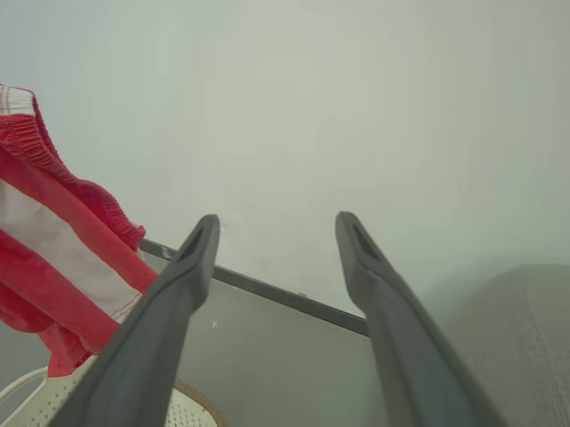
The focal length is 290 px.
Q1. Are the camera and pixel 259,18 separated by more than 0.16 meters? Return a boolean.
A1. true

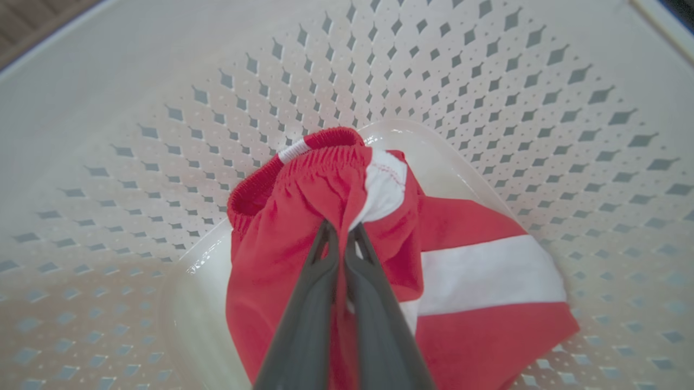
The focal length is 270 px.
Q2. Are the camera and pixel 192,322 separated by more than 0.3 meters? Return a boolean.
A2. false

